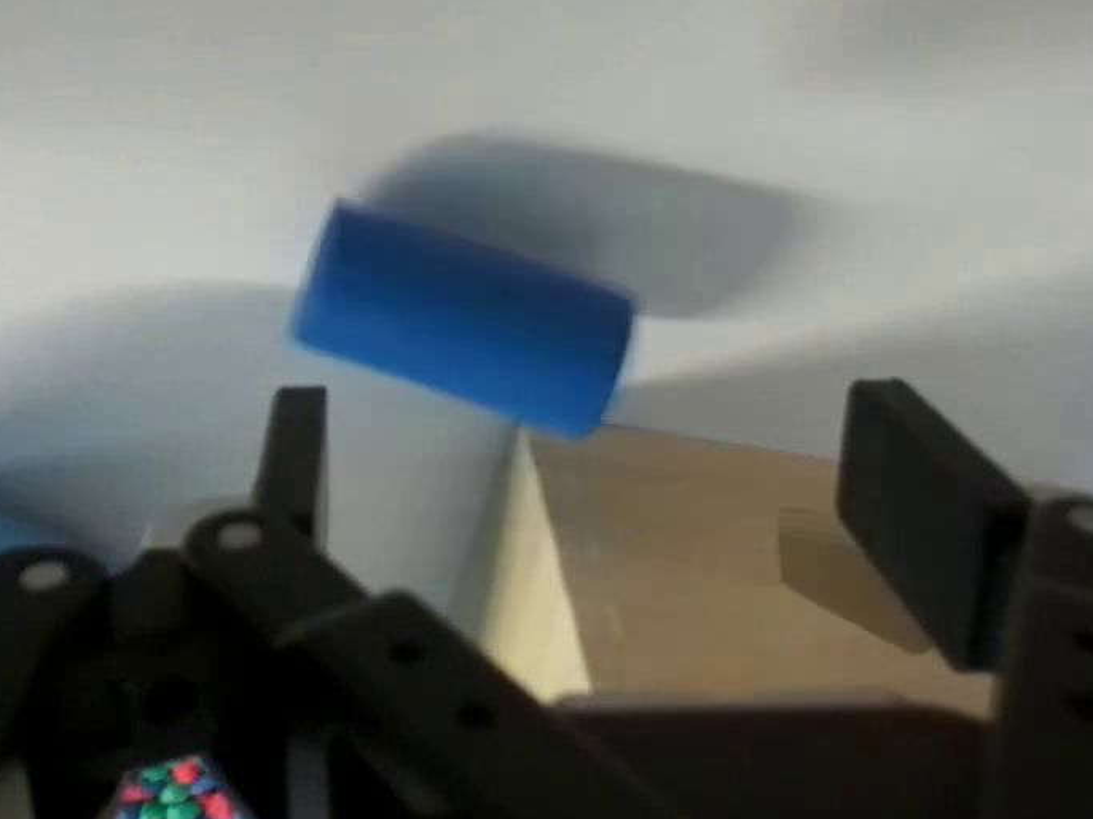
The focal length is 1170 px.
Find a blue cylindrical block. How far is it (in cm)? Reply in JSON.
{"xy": [445, 313], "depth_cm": 22.8}
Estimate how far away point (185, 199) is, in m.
0.24
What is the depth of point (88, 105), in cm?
22.5
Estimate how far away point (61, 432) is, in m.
0.26
